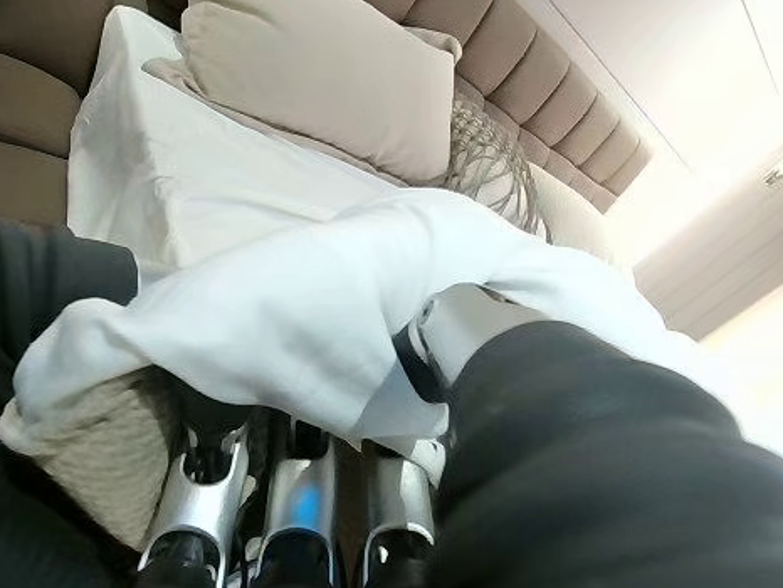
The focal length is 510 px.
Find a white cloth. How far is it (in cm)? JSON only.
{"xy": [283, 321], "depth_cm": 9.1}
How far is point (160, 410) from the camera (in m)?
0.10
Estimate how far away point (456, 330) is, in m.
0.09
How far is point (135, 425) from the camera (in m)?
0.10
